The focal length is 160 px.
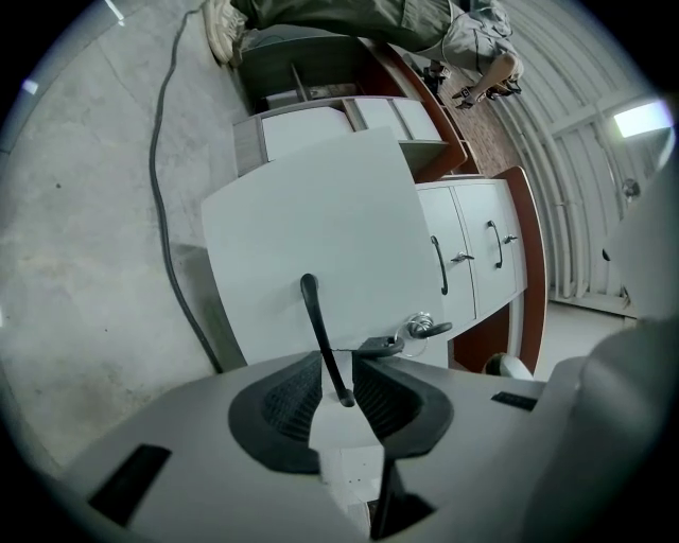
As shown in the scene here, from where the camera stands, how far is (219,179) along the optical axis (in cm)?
25.7

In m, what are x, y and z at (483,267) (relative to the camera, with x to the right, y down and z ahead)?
(0.325, -0.011, 0.290)

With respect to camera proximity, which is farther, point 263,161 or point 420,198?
point 263,161

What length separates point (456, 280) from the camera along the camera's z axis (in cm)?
28.4

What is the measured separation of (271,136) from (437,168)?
61.8cm

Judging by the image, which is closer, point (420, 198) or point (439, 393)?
point (439, 393)

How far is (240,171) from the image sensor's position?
0.364 m

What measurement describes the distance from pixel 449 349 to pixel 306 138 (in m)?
1.140

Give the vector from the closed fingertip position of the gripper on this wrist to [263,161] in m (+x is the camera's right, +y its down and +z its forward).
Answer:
(-0.216, -0.361, 0.259)

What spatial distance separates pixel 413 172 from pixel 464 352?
0.933 m

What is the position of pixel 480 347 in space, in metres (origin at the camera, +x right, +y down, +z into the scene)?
(0.650, 0.345, 0.558)

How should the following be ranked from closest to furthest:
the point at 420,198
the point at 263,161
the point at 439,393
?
the point at 439,393
the point at 420,198
the point at 263,161

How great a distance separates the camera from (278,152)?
37.2 cm

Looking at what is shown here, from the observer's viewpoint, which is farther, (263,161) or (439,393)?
(263,161)

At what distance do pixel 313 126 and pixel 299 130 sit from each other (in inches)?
1.74

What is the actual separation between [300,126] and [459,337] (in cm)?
112.3

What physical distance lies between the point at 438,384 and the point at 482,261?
374 millimetres

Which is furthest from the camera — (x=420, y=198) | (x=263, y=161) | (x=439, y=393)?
(x=263, y=161)

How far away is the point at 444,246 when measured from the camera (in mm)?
279

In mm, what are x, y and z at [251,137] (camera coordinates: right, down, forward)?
(-258, -403, 358)

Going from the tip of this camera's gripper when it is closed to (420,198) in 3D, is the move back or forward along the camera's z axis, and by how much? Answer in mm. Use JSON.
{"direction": "forward", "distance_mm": 162}

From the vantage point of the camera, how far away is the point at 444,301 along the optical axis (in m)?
0.284

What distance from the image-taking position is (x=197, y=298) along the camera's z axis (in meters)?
0.157

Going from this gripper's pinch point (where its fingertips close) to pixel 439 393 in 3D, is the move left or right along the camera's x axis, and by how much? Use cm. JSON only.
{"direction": "right", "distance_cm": 3.0}

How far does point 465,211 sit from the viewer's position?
28.1 cm

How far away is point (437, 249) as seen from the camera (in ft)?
0.860
